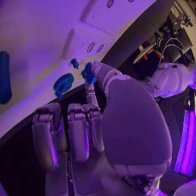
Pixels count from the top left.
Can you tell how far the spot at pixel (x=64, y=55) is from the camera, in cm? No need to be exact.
12 cm
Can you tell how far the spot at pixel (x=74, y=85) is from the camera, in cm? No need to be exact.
30 cm
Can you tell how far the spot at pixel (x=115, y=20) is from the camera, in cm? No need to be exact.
12 cm
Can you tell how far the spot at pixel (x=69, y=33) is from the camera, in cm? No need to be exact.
10 cm
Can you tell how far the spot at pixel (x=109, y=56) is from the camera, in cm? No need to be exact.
30 cm
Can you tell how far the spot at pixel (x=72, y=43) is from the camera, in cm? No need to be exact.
11 cm
